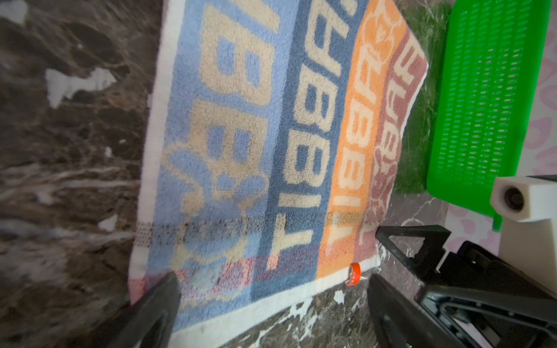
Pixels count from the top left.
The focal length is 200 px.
For the green basket at (496, 36) to get to the towel at (289, 82), it must be dragged across the image to the left.
the towel at (289, 82) is the destination; in depth from the camera, the green basket at (496, 36) goes closer
